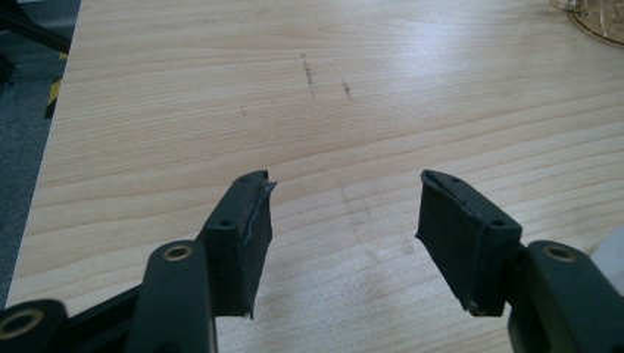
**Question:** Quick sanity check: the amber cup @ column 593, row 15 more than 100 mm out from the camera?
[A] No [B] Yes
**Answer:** [B] Yes

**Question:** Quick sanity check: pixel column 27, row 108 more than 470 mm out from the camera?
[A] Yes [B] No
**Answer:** [A] Yes

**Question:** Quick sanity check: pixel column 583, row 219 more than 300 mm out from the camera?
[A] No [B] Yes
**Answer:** [A] No

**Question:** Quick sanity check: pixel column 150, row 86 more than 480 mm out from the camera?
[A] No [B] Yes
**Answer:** [A] No

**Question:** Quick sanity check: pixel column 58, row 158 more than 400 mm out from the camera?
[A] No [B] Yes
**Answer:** [A] No

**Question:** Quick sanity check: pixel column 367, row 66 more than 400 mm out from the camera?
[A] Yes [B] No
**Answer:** [B] No

